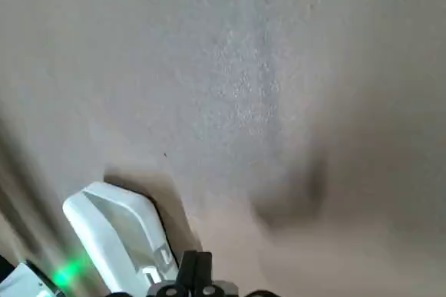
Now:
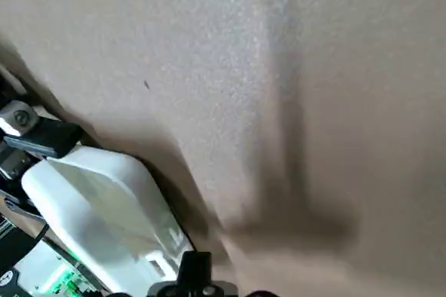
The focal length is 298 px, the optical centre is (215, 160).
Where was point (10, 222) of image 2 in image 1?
out of view
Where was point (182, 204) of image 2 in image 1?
[174, 231]
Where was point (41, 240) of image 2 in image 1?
[25, 265]
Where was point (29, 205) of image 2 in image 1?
[52, 225]
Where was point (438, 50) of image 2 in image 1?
[299, 164]
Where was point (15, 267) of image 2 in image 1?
out of view
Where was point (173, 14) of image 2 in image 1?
[185, 124]
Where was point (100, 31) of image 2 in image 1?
[140, 121]
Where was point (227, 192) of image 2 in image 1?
[206, 224]
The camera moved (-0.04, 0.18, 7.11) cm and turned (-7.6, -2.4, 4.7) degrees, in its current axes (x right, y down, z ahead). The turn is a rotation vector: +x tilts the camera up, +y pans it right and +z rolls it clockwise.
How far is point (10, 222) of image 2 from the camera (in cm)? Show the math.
Same point in image 1: out of view, so can't triangulate
Depth ≈ 125.0 cm
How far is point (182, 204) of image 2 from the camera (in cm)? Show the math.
Same point in image 1: (174, 231)
Lens distortion: small
Corrected for the turn = (174, 231) rotated by (7.6, 2.4, -4.7) degrees = (192, 193)
Disparity in y = 193 − 204 = -11 px
Pixels from centre = 193 − 160 = 33 px
Depth = (focal length × move down − pixels from centre × move ahead) / disparity = (298 × 0.18 − 33 × 7.11) / (-11) = (53.64 − 234.63) / (-11) = -180.99 / (-11) = 16.5 cm
